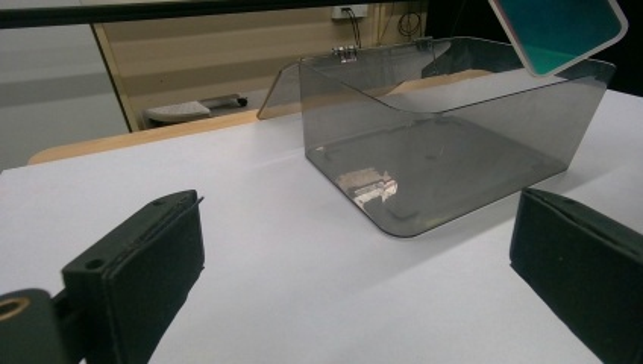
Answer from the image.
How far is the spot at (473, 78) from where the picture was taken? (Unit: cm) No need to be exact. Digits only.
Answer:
40
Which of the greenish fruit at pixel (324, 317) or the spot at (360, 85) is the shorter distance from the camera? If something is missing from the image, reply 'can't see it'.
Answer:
can't see it
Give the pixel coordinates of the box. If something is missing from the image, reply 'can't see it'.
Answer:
(457, 144)
